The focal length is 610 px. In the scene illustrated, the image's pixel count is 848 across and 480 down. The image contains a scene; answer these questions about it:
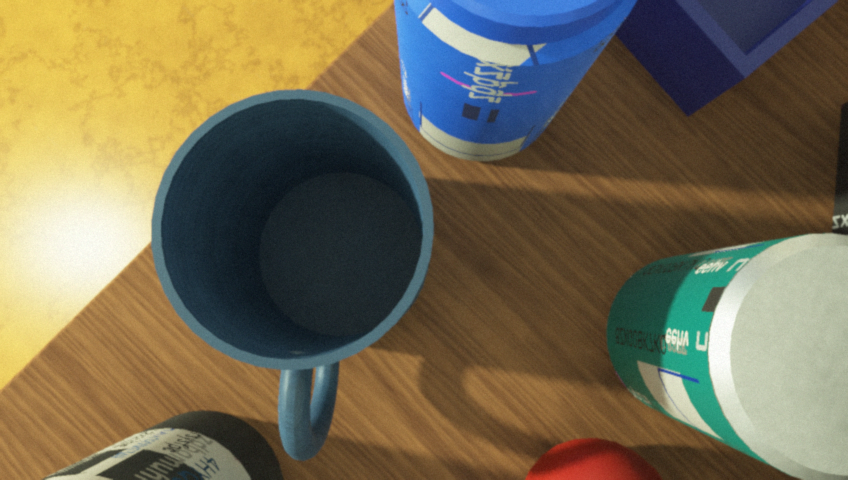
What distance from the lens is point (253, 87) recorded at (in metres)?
1.080

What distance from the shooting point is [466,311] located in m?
0.287

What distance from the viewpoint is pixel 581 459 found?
24.0cm

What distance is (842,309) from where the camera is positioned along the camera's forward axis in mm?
178

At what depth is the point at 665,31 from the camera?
0.871 ft

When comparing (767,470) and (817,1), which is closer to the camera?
(817,1)

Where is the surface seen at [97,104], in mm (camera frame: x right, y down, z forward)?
(-577, -240, 1077)

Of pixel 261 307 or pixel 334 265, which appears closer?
pixel 261 307

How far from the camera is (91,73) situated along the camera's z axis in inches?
42.60

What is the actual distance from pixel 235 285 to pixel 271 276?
4.7cm

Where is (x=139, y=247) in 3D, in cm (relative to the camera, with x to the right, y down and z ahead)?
(-49.2, 1.3, 105.3)

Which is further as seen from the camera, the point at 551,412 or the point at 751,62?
the point at 551,412

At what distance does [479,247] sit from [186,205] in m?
0.141

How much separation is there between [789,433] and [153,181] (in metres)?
1.072

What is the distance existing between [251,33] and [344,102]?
3.303ft

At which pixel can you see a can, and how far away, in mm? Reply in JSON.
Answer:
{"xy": [745, 348], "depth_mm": 177}

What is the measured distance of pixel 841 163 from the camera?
29.0cm

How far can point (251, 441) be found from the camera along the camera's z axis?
10.50 inches
